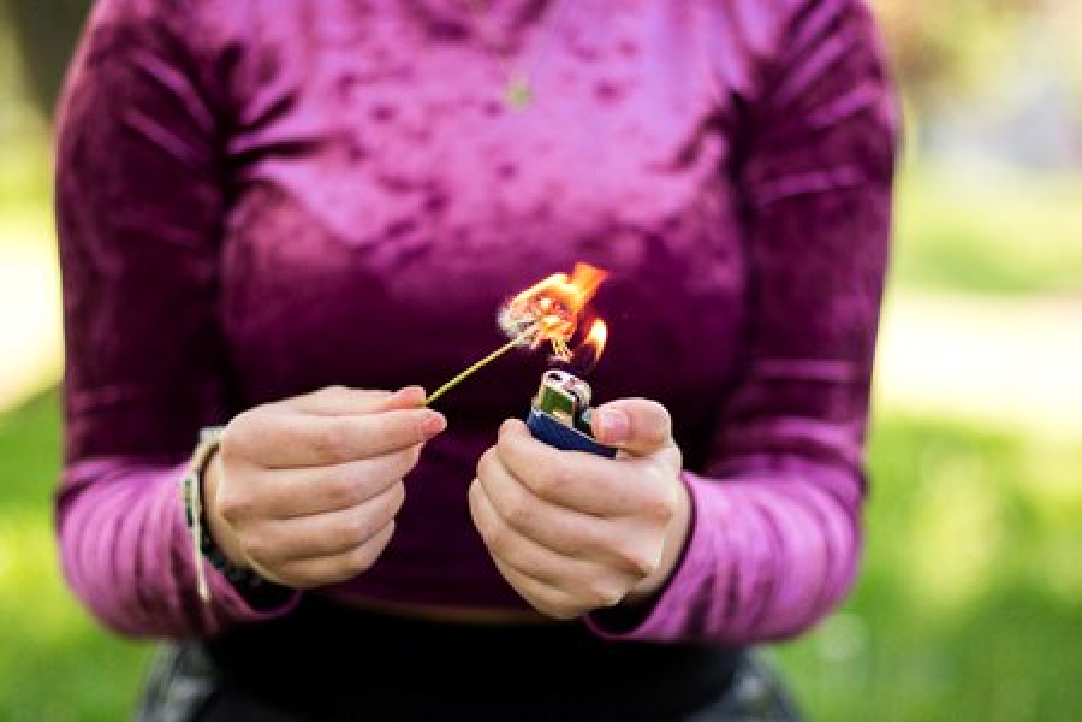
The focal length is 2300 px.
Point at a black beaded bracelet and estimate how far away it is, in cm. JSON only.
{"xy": [200, 523], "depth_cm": 95.6}
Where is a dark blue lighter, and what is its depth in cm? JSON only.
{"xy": [563, 415], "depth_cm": 84.5}
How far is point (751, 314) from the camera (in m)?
1.11
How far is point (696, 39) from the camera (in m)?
1.09
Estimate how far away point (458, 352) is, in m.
1.04
